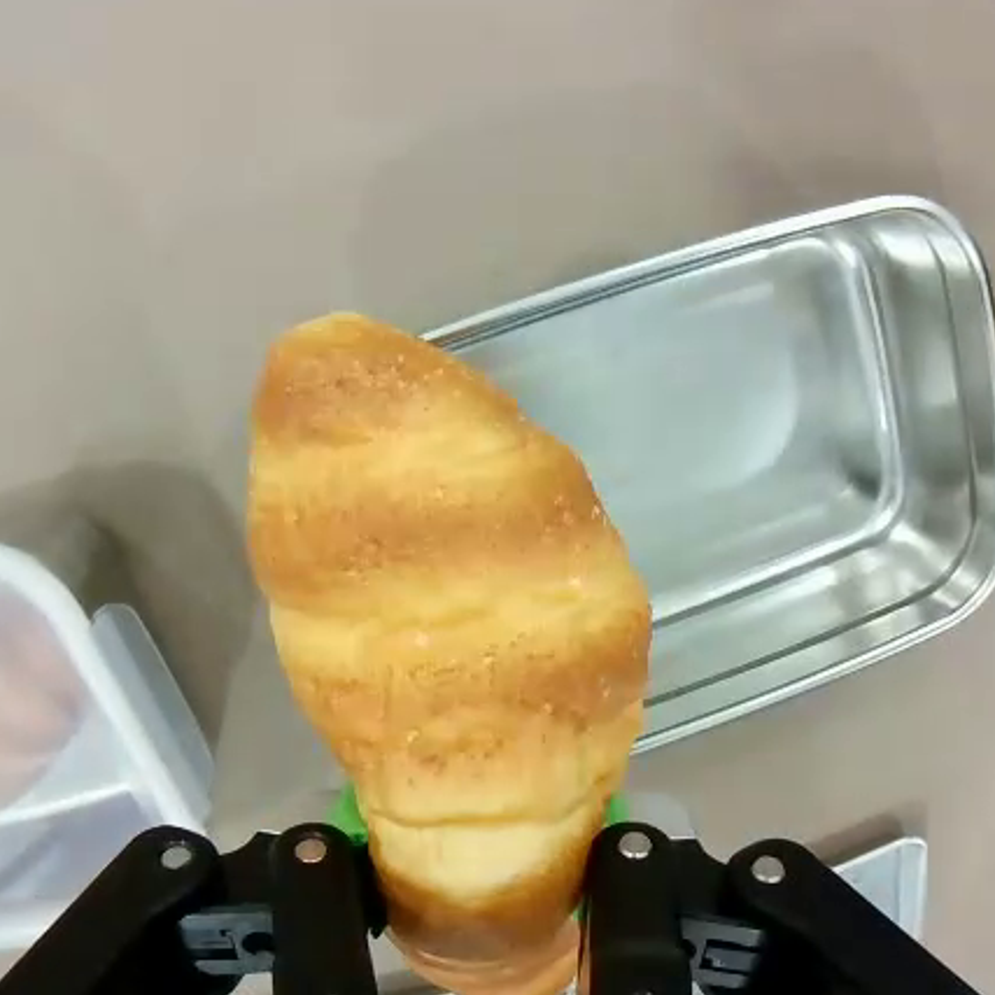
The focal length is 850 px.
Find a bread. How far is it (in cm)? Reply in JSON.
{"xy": [457, 595], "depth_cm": 10.0}
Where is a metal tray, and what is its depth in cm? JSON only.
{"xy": [777, 397], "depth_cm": 25.0}
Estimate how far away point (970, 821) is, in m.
0.329
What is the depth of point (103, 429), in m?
0.241
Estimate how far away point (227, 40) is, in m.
0.208
